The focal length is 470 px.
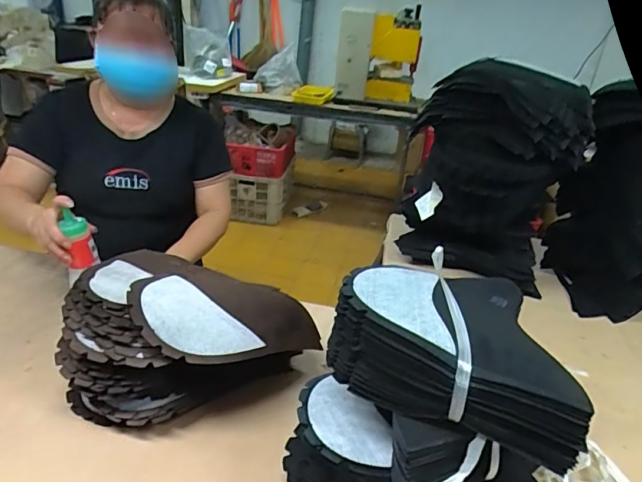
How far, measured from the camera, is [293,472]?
540mm

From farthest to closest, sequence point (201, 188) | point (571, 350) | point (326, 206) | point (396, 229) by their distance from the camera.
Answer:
point (326, 206), point (396, 229), point (201, 188), point (571, 350)

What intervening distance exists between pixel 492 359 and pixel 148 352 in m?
0.391

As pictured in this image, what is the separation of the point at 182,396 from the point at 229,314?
122 millimetres

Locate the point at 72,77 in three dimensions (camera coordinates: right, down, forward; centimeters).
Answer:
(-95.3, -62.6, 182.0)

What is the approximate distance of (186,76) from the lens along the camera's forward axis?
6.106ft

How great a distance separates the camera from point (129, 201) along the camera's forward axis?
0.998m

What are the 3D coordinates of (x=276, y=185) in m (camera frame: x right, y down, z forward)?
(-0.204, -0.252, 2.169)

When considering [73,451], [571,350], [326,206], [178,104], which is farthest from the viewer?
[326,206]

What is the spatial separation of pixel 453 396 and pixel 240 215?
1.908 metres

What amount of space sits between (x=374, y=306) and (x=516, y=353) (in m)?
0.139

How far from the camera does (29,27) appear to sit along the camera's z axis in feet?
6.735

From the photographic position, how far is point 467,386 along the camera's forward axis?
42.5cm

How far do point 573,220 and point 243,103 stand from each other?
1495 mm

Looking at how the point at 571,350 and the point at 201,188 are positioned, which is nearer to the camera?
the point at 571,350

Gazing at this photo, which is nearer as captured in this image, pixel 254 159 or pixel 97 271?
pixel 97 271

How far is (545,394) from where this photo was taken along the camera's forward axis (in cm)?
39.8

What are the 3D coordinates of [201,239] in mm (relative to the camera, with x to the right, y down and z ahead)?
(-264, -3, 1048)

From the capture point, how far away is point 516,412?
1.335 ft

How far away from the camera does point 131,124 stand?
932 mm

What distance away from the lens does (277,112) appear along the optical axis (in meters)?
2.008

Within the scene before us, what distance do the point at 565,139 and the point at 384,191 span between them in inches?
82.97

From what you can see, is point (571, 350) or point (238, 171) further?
point (238, 171)
